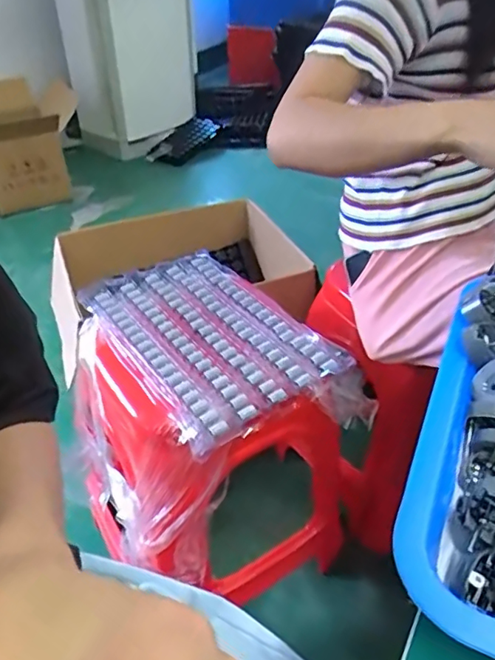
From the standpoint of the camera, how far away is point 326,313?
37.87 inches

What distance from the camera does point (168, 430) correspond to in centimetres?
64.0

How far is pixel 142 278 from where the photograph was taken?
856mm

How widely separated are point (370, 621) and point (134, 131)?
248.3 centimetres

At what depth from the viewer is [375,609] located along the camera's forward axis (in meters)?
0.923

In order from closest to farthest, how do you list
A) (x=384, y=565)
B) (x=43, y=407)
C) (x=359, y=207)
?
(x=43, y=407) → (x=359, y=207) → (x=384, y=565)

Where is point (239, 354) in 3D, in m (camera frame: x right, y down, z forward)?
(-0.010, 0.033, 0.716)

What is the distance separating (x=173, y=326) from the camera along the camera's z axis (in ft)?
2.520

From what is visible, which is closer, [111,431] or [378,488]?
[111,431]

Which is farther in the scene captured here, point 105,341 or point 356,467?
point 356,467

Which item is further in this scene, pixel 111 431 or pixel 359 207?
pixel 359 207

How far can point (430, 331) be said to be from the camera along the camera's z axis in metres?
0.725

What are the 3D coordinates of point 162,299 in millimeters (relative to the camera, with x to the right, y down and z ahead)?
(-131, -47, 812)

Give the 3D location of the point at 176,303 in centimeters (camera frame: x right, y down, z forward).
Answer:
(-10.9, -4.0, 81.0)

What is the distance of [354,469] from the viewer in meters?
1.021

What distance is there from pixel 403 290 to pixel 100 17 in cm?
243.0

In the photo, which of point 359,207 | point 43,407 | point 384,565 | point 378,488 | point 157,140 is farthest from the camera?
point 157,140

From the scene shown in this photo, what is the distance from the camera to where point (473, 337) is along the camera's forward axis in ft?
1.019

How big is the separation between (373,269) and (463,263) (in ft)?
0.460

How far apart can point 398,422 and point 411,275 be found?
0.806 ft

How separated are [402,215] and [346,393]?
0.289 metres

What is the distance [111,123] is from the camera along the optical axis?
2710mm

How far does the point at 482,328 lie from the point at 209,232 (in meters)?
1.309
